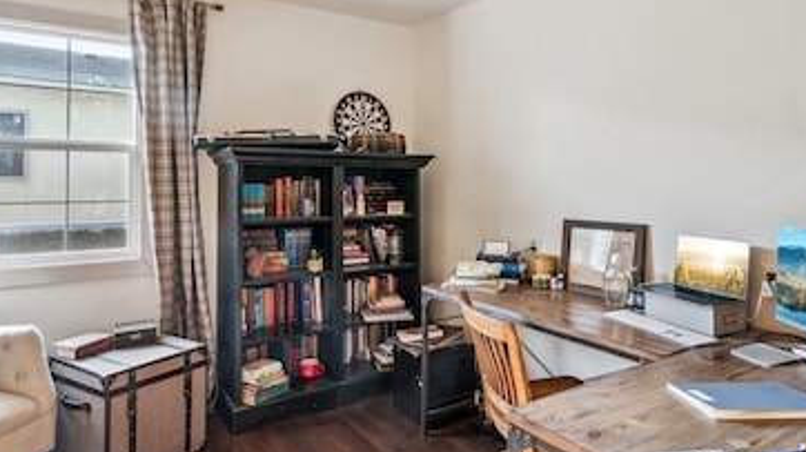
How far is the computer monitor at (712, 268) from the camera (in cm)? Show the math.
Edge pixels: (674, 263), (749, 272)
True size ≈ 29.7 cm
Size in the image = √((749 - 674)² + (272 - 263)²) = 76 px
Focal length ≈ 530 px
Depth = focal length × true size / size in the image = 530 × 29.7 / 76 = 207.1 cm
